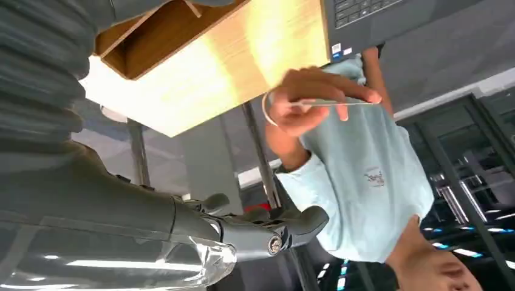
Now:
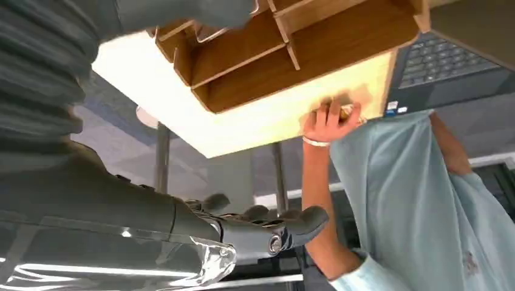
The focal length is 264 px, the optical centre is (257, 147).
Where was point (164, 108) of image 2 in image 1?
[105, 92]
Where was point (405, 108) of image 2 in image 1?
[350, 49]
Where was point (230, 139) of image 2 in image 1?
[187, 113]
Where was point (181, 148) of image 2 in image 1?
[155, 138]
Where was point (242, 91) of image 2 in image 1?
[154, 52]
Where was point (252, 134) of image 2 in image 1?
[207, 104]
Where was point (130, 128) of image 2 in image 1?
[98, 127]
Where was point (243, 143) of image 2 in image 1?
[202, 116]
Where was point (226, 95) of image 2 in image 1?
[141, 59]
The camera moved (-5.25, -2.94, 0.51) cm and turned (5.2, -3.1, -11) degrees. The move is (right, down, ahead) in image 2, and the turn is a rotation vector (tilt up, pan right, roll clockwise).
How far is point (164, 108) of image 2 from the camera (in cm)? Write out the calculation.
Match in image 1: (105, 92)
Lens distortion: small
Corrected for the turn = (105, 92) rotated by (-5.2, 3.1, 11) degrees = (136, 92)
Parallax in x = 136 - 164 = -28 px
Pixels from centre = 136 - 257 = -121 px
Depth = (focal length * move right - pixels from centre * move ahead) / parallax = (264 * (-5.25) - (-121) * 0.51) / (-28) = (-1386 - (-61.71)) / (-28) = -1324.29 / (-28) = 47.3 cm
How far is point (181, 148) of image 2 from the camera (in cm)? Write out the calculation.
Match in image 1: (155, 138)
Lens distortion: small
Corrected for the turn = (155, 138) rotated by (-5.2, 3.1, 11) degrees = (172, 144)
Parallax in x = 172 - 181 = -9 px, too small to triangulate
Estimated depth ~ 216.9 cm
